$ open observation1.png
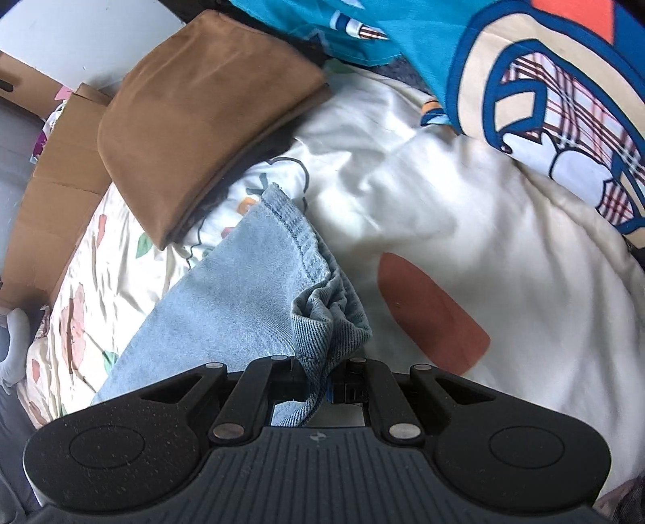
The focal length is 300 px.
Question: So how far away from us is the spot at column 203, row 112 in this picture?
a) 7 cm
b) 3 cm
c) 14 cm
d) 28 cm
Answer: d

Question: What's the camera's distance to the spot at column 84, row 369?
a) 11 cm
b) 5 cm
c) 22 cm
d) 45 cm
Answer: d

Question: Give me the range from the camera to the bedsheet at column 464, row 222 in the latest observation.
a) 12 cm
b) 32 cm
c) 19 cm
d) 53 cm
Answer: c

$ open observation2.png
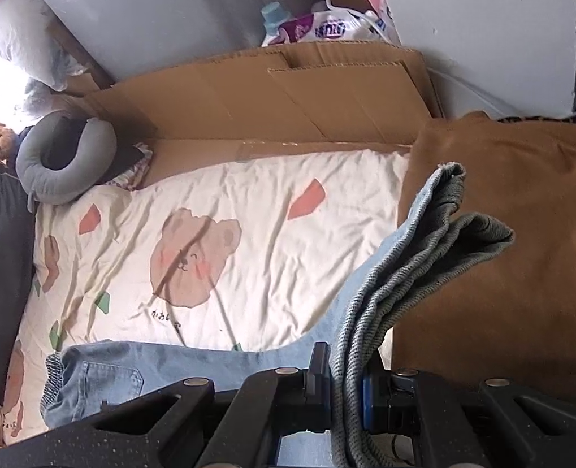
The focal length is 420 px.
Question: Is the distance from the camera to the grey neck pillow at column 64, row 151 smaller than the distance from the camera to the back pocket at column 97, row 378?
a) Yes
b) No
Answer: b

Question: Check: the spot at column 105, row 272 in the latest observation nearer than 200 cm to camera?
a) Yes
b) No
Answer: a

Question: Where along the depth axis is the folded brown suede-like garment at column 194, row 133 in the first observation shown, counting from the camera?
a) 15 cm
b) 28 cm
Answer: b

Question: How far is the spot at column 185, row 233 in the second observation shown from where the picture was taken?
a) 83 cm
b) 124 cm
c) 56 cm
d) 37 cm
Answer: a

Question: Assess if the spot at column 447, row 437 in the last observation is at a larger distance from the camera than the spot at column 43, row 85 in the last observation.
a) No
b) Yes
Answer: a

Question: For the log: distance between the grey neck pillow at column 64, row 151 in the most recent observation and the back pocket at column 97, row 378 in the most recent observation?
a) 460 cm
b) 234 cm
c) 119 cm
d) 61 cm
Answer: d

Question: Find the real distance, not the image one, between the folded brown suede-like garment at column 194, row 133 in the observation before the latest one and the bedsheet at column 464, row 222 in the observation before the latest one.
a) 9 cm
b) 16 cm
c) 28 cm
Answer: c

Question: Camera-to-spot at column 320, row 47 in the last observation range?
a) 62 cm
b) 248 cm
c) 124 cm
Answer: a

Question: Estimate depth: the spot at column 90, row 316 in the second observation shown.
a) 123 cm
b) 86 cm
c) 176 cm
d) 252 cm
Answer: b

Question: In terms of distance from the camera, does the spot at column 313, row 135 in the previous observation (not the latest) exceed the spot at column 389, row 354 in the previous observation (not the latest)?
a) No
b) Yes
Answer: b

